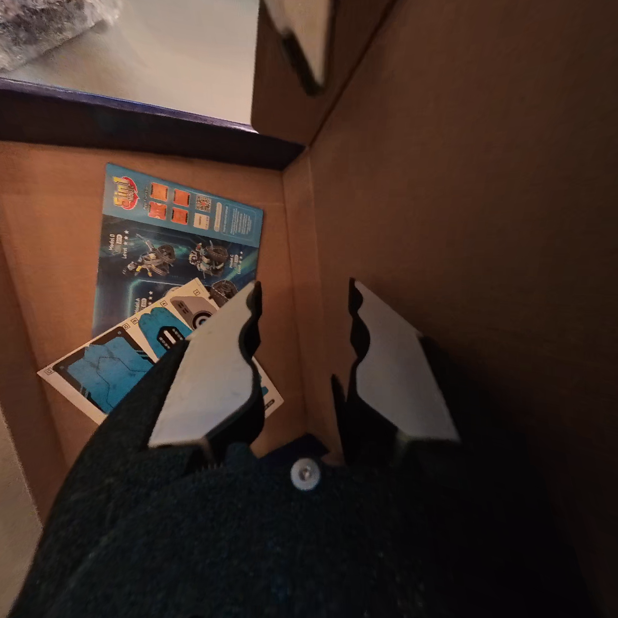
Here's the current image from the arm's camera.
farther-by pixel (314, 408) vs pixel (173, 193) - 6 centimeters
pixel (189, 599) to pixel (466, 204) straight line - 12 centimeters
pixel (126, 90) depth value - 20 centimeters
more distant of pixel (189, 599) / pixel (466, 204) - Pixel (466, 204)
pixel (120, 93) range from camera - 20 centimeters
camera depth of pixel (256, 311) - 12 centimeters
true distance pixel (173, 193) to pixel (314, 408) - 25 centimeters
